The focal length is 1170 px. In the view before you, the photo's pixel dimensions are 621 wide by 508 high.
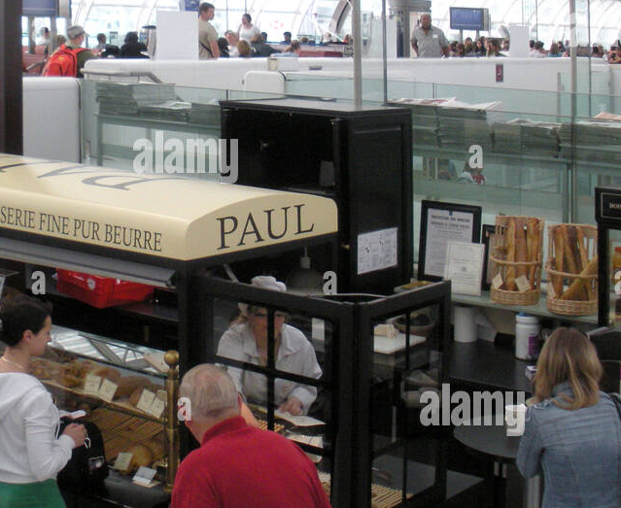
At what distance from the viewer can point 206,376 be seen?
3062 mm

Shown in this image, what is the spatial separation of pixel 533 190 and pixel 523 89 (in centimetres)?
338

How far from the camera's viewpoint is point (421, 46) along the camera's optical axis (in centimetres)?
1681

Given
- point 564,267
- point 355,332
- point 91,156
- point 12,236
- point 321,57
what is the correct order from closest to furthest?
point 355,332 < point 12,236 < point 564,267 < point 91,156 < point 321,57

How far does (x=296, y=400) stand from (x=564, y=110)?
7846 mm

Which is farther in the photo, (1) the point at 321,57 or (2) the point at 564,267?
(1) the point at 321,57

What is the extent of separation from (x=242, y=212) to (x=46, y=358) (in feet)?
3.86

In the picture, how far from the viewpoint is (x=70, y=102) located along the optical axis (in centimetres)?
806

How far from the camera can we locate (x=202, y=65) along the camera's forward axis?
10888mm

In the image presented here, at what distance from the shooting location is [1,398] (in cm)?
361

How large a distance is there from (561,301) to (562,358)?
180 cm

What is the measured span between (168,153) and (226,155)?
8.58ft

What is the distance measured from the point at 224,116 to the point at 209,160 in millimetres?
2386

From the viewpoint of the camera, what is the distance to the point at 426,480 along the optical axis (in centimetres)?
422

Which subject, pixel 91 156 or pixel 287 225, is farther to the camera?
pixel 91 156

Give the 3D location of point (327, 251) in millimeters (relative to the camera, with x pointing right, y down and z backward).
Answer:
(63, -12, -4682)

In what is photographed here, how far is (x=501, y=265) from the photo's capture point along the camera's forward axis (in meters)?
5.87

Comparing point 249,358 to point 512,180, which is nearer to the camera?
point 249,358

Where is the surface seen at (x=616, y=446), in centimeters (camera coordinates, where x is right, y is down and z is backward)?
(99, 62, -398)

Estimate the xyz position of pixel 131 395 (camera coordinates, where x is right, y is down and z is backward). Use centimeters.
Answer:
(-66, 53, -432)

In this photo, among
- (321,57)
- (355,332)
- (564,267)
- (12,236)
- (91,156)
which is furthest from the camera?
(321,57)

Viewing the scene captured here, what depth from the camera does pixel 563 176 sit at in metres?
6.27

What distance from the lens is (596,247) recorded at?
574 centimetres
